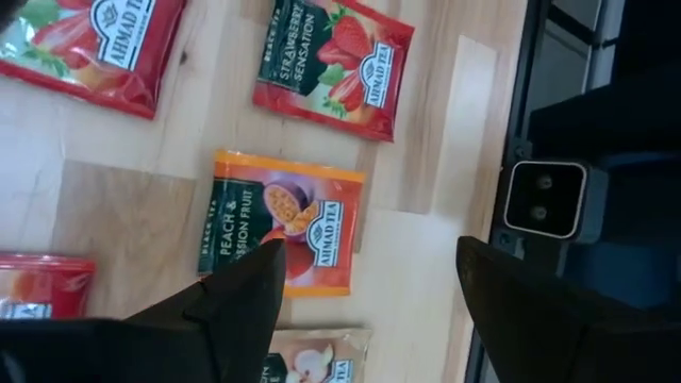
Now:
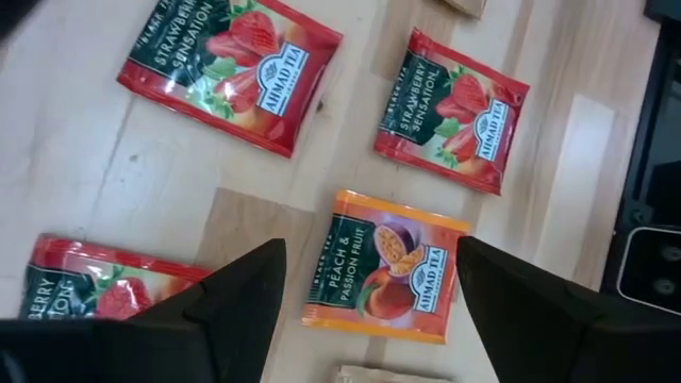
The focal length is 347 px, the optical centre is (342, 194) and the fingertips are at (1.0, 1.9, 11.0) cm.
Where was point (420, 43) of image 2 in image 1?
out of view
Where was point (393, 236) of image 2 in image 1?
[285, 195]
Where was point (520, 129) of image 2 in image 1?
[408, 73]
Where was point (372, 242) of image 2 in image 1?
[263, 202]
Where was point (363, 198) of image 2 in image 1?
[247, 158]
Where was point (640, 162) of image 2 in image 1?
[520, 100]
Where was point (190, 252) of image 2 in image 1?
[41, 239]
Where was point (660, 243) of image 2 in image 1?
[537, 174]
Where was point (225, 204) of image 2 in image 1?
[79, 179]
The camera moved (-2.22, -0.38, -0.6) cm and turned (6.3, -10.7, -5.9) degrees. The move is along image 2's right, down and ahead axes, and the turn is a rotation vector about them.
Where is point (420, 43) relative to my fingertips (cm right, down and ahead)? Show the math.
Match in image 1: out of view, so can't triangulate
Estimated depth ≈ 17.5 cm
Right of the camera = (x − centre x) × depth / focal length = (420 − 342) × 17.5 / 347 = 3.9 cm
Down from the camera = (y − centre y) × depth / focal length = (43 − 194) × 17.5 / 347 = -7.6 cm
Offset = (right, down, depth) − fingertips = (3.9, -7.6, 17.5) − (1.0, 1.9, 11.0) = (2.9, -9.5, 6.5) cm
Between the fingers? no
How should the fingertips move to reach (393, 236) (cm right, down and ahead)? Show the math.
Match in image 1: (285, 195)
Lens distortion: small
Without the rotation = (285, 195) rotated by (-6.3, 10.7, 5.9) degrees = (348, 231)
Disparity in x = 348 − 393 = -45 px
Pixels from centre = 348 − 342 = 6 px
Depth = (focal length × move right − pixels from centre × move ahead) / disparity = (347 × (-2.22) − 6 × (-0.6)) / (-45) = (-770.34 − (-3.6)) / (-45) = -766.74 / (-45) = 17.0 cm
Right of the camera = (x − centre x) × depth / focal length = (393 − 342) × 17.0 / 347 = 2.5 cm
Down from the camera = (y − centre y) × depth / focal length = (236 − 194) × 17.0 / 347 = 2.1 cm
Offset = (right, down, depth) − fingertips = (2.5, 2.1, 17.0) − (1.0, 1.9, 11.0) = (1.5, 0.2, 6.0) cm
Between the fingers? no
